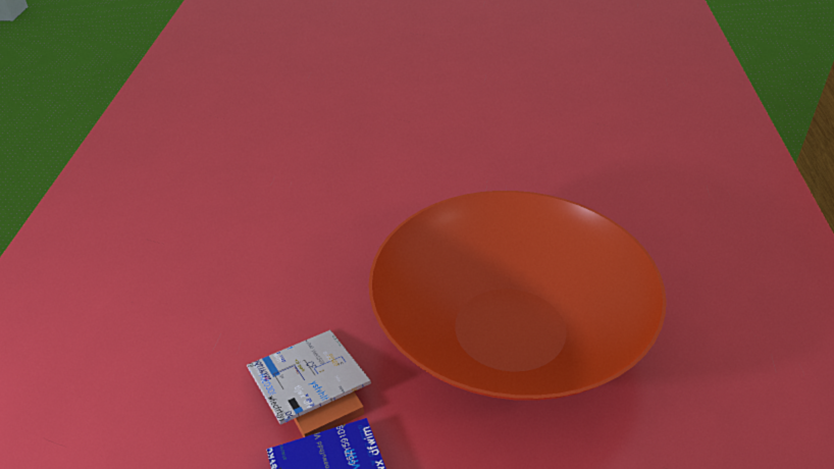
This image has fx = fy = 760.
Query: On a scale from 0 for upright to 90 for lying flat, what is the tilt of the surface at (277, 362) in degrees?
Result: 78 degrees.
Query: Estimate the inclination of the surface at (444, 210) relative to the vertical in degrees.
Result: 32 degrees.
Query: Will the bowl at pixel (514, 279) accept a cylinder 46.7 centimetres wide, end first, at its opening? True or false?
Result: False.
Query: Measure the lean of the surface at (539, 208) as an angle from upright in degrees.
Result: 39 degrees.
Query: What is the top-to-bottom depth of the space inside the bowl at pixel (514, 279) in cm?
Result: 5.9 centimetres.
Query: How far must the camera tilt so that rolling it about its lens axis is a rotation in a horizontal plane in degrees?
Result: 49 degrees.
